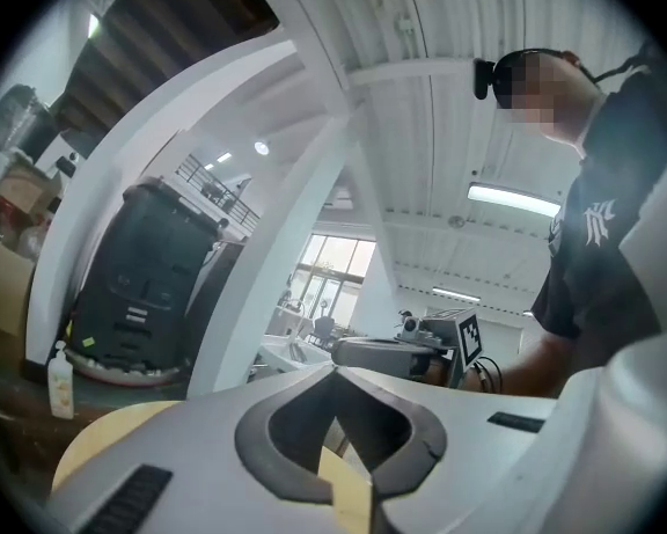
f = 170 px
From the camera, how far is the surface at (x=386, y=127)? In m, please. 1.360 m.
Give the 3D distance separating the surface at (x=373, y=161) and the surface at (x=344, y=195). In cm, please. 388.5 cm.
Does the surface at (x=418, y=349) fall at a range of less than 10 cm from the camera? Nope.
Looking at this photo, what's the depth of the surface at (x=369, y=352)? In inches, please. 5.9 in.
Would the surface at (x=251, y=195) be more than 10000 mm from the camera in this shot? Nope.
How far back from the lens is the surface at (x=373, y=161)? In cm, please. 166.3 cm.
